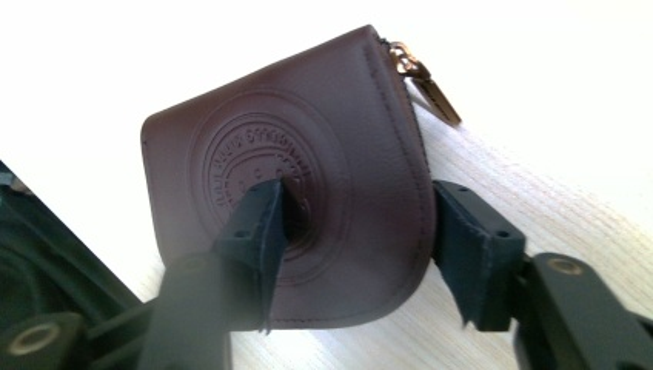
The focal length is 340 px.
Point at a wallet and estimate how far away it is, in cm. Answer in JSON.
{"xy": [308, 124], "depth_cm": 9.1}
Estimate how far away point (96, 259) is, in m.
0.236
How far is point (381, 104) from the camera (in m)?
0.101
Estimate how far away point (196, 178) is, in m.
0.113
